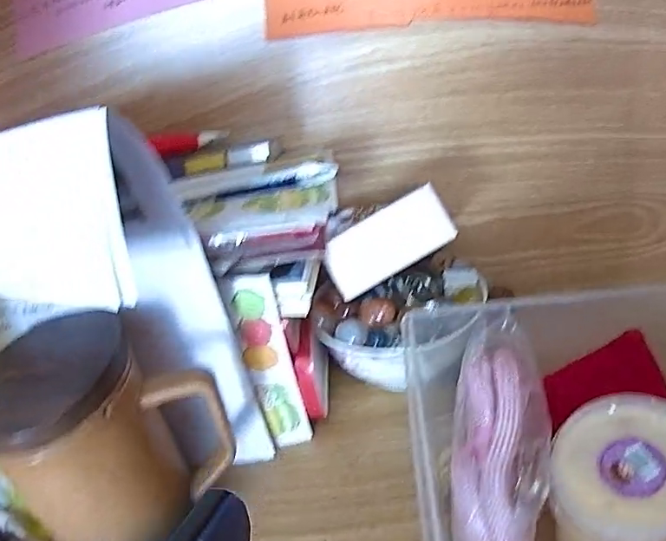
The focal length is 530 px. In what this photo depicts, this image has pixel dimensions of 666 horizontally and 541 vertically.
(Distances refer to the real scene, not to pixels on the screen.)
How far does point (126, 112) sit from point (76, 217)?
7.30 inches

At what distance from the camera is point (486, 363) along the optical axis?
224 millimetres

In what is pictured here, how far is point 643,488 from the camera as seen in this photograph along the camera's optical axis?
0.510 feet

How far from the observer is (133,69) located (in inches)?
12.49

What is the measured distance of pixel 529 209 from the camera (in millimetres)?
356

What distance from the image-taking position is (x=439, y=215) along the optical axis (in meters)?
0.285

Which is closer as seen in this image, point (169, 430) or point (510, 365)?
point (510, 365)

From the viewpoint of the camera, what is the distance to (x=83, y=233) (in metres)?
0.176

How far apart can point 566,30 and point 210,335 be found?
0.283 meters

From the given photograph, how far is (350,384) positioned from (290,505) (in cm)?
9.9

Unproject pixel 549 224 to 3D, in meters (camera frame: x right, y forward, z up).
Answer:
(0.154, 0.361, 0.036)

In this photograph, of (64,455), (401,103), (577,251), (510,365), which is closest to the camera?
(64,455)

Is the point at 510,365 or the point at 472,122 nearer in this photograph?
the point at 510,365

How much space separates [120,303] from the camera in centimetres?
18.4

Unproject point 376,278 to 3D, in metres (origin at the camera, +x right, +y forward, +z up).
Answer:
(0.024, 0.297, -0.005)

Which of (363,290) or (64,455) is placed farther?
(363,290)

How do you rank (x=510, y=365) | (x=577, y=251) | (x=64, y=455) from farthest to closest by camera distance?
(x=577, y=251)
(x=510, y=365)
(x=64, y=455)

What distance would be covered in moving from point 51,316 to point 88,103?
0.154 metres

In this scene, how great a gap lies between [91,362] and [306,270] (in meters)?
0.121

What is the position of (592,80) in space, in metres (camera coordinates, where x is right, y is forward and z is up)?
(0.166, 0.313, 0.135)

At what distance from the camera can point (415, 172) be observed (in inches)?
13.76

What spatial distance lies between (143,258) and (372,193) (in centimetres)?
17.3

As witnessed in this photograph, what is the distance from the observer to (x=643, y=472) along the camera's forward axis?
0.160 metres
